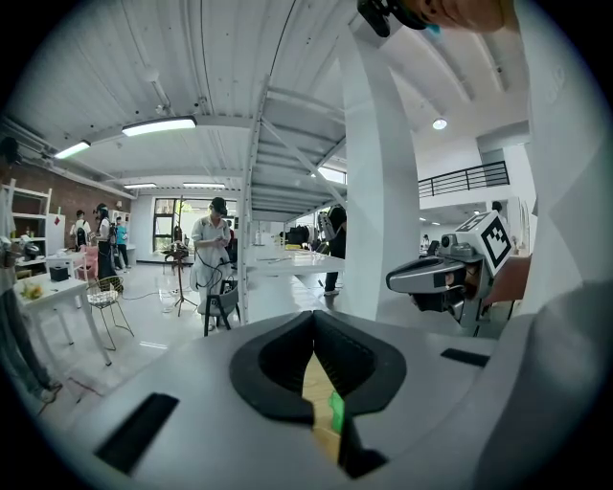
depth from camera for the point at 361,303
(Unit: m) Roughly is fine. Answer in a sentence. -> It's 0.5m away.
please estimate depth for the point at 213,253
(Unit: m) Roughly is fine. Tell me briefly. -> Approximately 1.5m.
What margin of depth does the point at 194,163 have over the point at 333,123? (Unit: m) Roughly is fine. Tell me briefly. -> Around 1.9m, I think.
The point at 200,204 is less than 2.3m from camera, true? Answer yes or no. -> No.
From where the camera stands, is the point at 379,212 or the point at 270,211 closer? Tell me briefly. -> Should be the point at 379,212.
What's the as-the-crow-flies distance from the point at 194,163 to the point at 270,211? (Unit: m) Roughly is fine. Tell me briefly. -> Around 2.9m.
